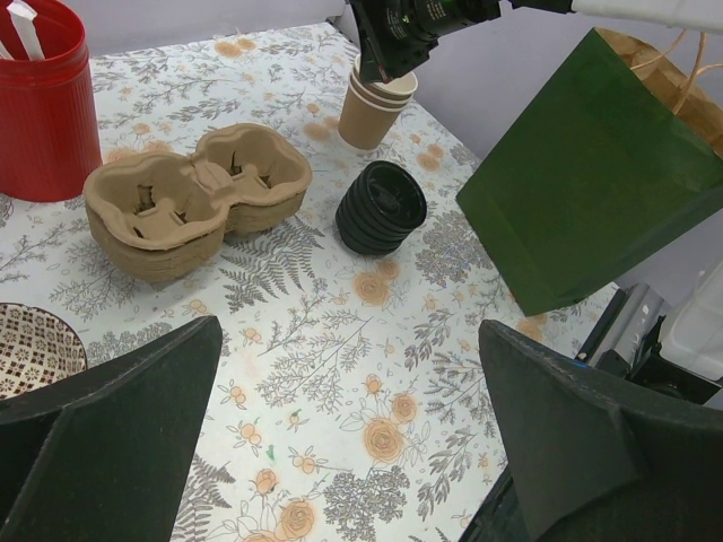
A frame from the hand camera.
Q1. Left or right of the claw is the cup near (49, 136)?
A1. Looks like left.

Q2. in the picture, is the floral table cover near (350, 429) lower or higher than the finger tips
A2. In the picture, the floral table cover near (350, 429) appears lower than the finger tips.

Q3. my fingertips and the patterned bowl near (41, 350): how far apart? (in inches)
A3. About 12.1 inches from the patterned bowl near (41, 350).

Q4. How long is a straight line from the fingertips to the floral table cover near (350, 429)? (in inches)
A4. I estimate 11.7 inches.

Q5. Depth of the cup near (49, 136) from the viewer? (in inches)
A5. Depth: 15.1 inches.

